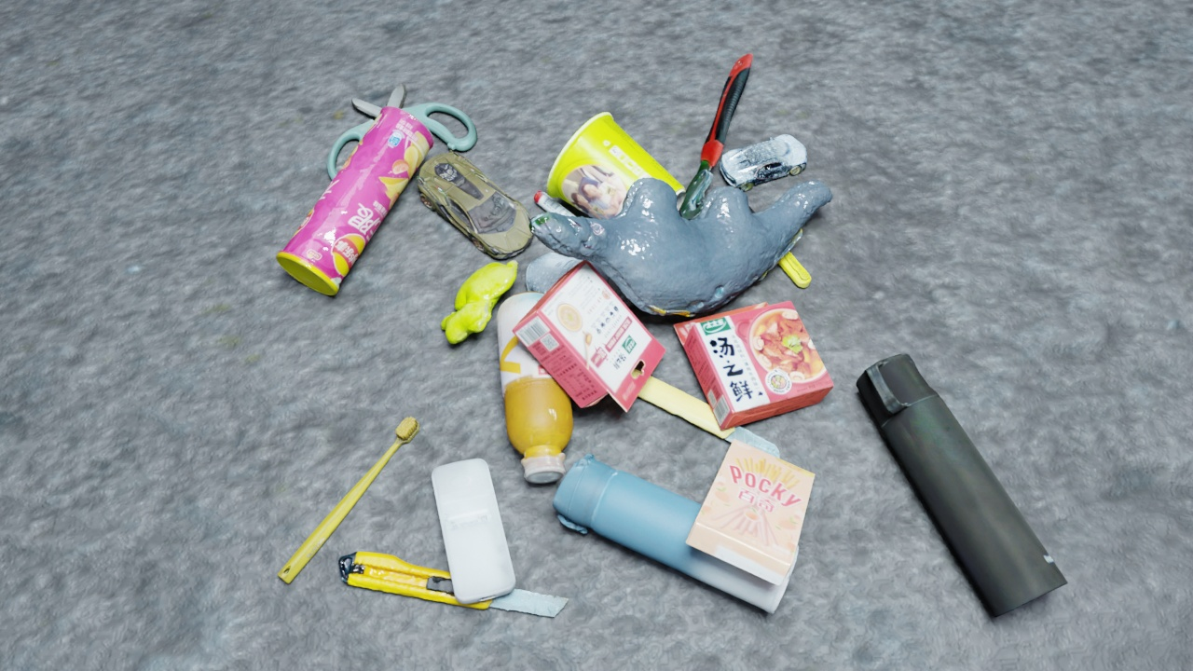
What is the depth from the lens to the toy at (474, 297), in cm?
89.5
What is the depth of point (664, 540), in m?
0.738
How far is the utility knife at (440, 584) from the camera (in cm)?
77.6
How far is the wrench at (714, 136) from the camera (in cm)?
100.1
